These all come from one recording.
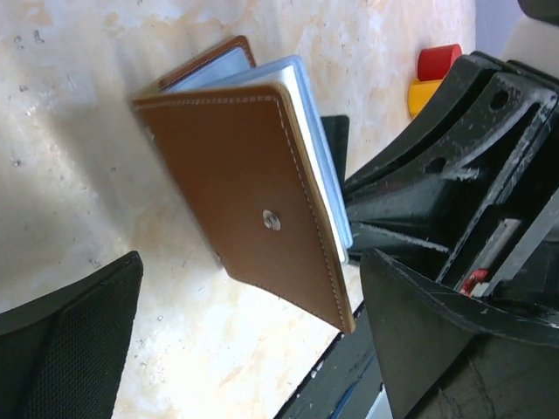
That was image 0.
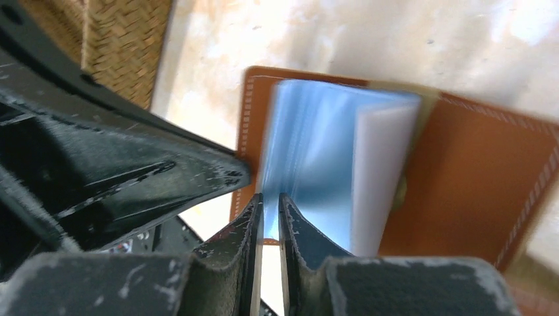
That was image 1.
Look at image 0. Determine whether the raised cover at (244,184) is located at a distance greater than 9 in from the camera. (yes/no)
No
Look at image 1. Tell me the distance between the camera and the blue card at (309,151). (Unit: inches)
It's 5 in away.
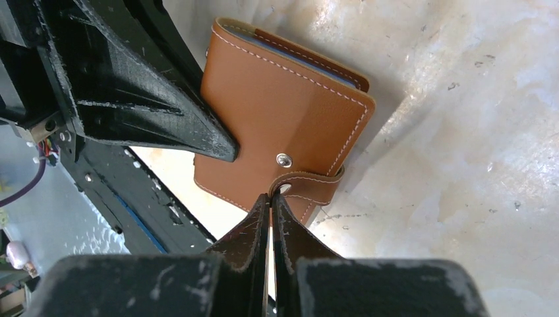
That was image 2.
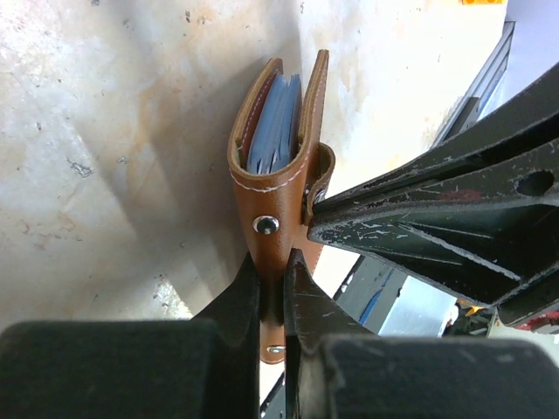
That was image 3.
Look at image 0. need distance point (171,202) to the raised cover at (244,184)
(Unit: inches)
Around 2 in.
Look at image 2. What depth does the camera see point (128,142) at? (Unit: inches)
I'd estimate 6 in.
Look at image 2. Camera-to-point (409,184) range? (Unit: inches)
That's 5 in.
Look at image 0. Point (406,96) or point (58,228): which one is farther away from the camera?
Probably point (406,96).
